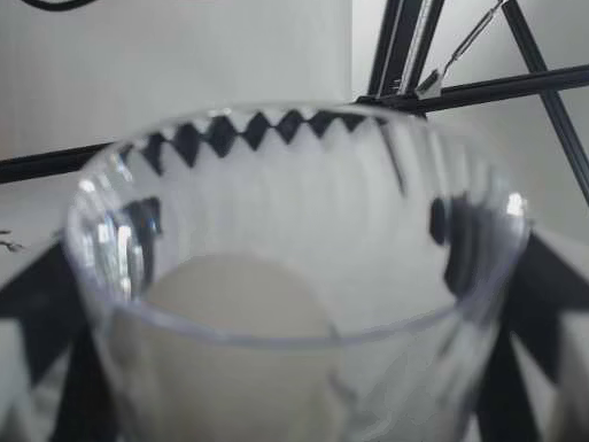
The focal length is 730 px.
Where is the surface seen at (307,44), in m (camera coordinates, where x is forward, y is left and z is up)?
(0.876, -0.015, 0.212)

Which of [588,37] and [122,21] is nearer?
[122,21]

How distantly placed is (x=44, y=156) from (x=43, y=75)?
0.095 m

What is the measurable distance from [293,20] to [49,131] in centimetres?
31.8

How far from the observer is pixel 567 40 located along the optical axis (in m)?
1.431

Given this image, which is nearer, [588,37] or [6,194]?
[6,194]

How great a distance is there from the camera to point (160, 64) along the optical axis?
85.0 cm

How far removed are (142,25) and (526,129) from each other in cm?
76.4

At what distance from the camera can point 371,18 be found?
1061mm

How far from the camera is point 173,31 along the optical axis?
33.15 inches

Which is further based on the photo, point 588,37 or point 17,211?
point 588,37

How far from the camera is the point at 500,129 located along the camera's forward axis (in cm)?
131.4

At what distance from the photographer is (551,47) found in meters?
1.432

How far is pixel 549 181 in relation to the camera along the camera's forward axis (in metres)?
1.357

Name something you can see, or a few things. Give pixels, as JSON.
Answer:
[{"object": "ball", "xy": [230, 312]}]

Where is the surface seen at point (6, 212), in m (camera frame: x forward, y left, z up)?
(0.862, 0.341, 0.010)

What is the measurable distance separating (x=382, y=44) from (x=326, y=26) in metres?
0.079

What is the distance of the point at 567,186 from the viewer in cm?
136.1
